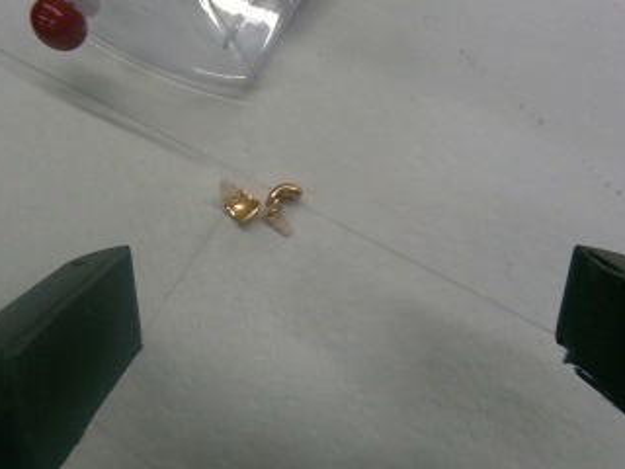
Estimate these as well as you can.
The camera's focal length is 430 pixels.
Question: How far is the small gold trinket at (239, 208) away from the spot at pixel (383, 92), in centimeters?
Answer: Roughly 7.1 cm

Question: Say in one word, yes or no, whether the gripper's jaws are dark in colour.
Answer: Yes

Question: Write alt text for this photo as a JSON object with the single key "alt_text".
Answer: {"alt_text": "Two small shiny gold-coloured pieces on a white surface between dark gripper jaws, with a clear plastic object and a round red item at the top."}

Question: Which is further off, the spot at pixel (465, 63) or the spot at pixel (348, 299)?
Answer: The spot at pixel (465, 63)

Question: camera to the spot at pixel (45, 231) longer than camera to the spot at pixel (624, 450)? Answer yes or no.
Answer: Yes

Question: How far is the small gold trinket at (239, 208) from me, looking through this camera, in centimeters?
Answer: Roughly 14.6 cm

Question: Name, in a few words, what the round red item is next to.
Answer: a clear plastic object

